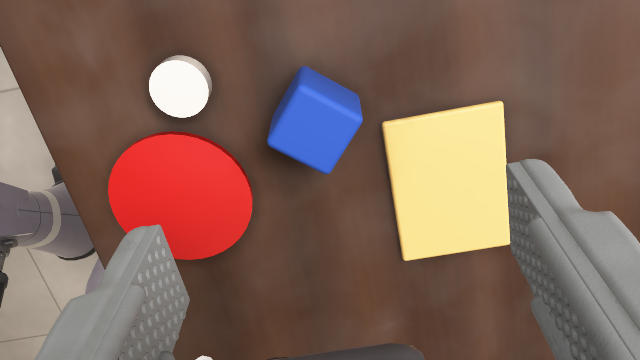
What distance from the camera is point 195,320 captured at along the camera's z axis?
338 mm

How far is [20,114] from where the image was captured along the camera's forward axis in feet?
3.98

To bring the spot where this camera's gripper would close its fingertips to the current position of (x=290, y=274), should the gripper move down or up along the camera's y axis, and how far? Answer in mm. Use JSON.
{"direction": "down", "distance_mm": 39}

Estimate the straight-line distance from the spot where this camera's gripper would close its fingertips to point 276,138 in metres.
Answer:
0.10

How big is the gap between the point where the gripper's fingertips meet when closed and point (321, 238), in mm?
154

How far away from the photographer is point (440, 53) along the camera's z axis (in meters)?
0.26

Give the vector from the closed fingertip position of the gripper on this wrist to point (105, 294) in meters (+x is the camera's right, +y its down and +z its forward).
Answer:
(-0.054, 0.011, -0.029)

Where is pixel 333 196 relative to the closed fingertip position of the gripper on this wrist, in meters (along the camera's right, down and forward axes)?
(0.002, -0.007, 0.141)

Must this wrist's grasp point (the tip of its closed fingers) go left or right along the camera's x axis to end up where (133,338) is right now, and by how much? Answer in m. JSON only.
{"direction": "left", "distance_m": 0.048}

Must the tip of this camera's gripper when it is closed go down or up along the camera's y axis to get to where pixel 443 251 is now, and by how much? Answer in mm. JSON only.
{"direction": "down", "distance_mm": 24}

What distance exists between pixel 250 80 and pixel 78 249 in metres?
1.02

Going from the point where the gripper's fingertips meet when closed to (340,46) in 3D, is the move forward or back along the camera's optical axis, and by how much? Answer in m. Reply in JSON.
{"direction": "forward", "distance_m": 0.104}

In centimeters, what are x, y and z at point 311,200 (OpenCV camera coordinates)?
(-0.5, 1.1, 29.9)

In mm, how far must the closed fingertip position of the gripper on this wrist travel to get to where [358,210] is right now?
145

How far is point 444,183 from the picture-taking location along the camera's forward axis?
0.29 m

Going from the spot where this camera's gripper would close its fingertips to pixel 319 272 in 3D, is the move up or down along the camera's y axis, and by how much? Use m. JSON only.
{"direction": "down", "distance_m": 0.038}

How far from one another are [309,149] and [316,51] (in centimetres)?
4.9

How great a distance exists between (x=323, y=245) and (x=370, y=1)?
0.13 metres

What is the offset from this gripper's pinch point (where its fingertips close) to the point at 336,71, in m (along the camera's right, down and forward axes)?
(0.003, -0.068, 0.109)

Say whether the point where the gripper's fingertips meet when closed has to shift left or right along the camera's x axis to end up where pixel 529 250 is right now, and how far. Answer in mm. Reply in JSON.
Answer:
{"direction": "right", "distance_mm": 47}
